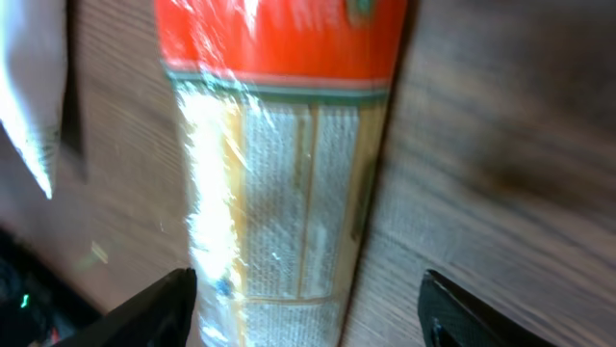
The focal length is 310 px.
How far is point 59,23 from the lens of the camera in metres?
0.17

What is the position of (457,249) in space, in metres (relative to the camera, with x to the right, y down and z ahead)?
(0.059, 0.030, 0.119)

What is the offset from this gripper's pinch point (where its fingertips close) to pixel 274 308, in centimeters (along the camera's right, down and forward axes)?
(-1.2, 1.9, 2.9)

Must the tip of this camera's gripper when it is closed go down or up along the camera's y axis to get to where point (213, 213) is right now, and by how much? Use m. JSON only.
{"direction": "up", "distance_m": 0.021}

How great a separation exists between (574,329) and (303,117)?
12.2cm

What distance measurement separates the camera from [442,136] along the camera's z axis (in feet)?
0.35

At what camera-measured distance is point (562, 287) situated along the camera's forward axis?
4.20 inches

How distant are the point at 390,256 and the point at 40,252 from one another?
0.44 meters

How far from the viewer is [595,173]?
0.09 metres

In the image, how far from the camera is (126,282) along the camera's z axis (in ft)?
0.95

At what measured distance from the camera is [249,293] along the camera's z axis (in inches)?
4.69

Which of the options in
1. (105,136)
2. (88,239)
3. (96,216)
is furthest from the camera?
(88,239)

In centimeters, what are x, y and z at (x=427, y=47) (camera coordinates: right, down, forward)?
(3.9, -3.9, 9.8)

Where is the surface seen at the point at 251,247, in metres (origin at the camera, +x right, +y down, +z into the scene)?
(-0.019, 0.026, 0.109)

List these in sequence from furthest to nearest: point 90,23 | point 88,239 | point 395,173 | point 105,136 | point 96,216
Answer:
point 88,239 > point 96,216 > point 105,136 > point 90,23 > point 395,173

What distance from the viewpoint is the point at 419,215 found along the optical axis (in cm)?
12.2

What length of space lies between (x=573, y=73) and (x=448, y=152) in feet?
0.13

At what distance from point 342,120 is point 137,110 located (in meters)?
0.14

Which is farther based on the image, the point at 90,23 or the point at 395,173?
the point at 90,23

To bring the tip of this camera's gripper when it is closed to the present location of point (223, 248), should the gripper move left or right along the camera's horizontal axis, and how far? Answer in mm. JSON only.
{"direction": "left", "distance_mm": 29}

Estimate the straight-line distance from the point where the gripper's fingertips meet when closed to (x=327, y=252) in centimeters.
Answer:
2.2

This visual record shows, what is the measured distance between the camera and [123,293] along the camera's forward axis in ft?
0.99

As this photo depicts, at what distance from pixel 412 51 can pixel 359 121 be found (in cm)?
3.2

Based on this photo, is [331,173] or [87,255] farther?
[87,255]

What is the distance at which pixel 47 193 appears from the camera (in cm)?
22.3

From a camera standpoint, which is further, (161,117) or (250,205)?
(161,117)

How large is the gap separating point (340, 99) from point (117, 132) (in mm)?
171
